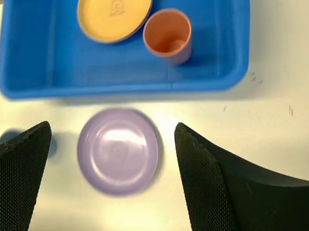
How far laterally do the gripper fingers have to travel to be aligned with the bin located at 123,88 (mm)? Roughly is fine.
right 6
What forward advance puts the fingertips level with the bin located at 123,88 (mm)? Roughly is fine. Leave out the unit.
219
